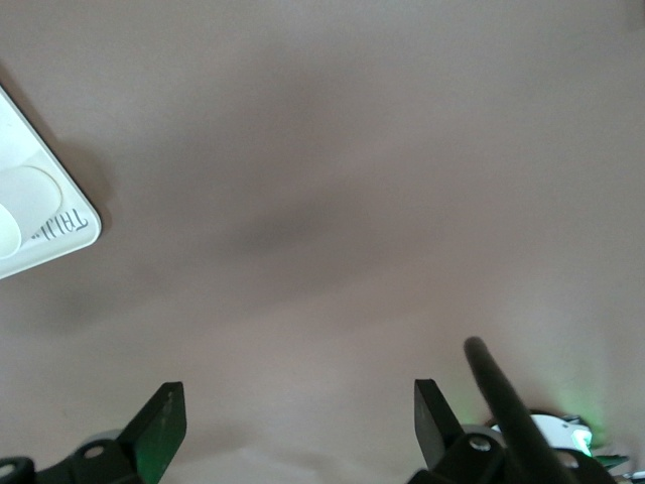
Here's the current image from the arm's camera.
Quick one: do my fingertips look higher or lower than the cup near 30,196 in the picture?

lower

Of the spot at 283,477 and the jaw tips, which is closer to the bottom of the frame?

the spot at 283,477

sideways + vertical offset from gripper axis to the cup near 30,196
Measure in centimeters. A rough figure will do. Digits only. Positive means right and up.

[-28, 8]

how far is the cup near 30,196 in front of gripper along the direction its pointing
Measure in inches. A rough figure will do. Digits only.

9

